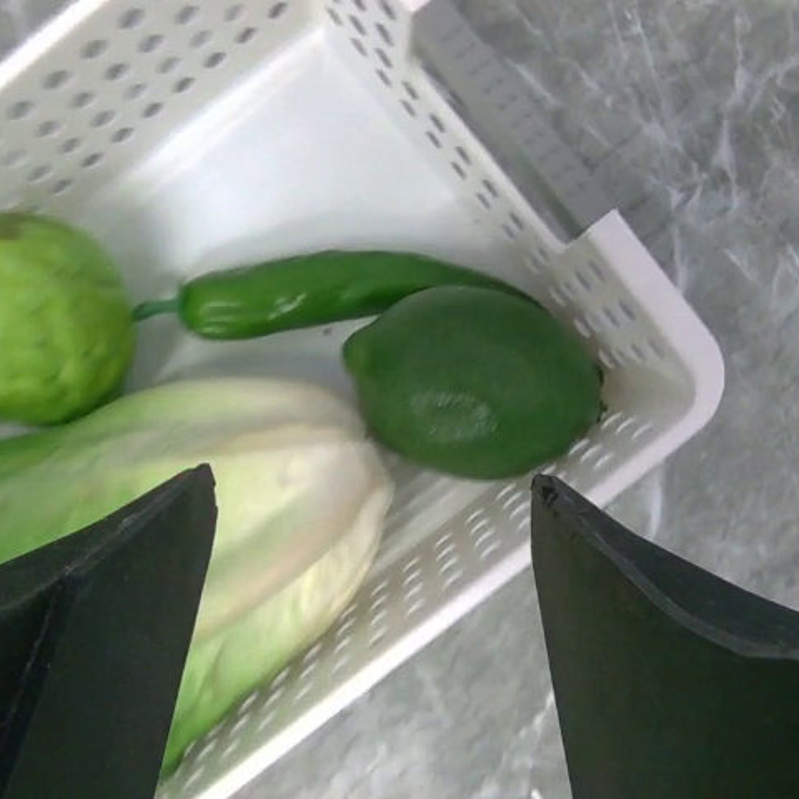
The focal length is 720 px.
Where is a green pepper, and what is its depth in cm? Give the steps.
Location: (318, 287)
Endpoints: (328, 250), (337, 322)
Apparent size = √((337 − 328)² + (322 − 250)²) = 73 px
Actual size ≈ 2.7 cm
Distance from the camera = focal length × actual size ÷ apparent size = 720 × 2.7 ÷ 73 = 26.6 cm
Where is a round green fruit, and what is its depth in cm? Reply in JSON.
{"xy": [19, 317], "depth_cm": 22.5}
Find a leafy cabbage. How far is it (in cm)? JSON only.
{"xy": [252, 475], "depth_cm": 21.6}
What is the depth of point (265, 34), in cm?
27.0
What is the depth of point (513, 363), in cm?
22.6
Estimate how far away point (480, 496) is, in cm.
28.6
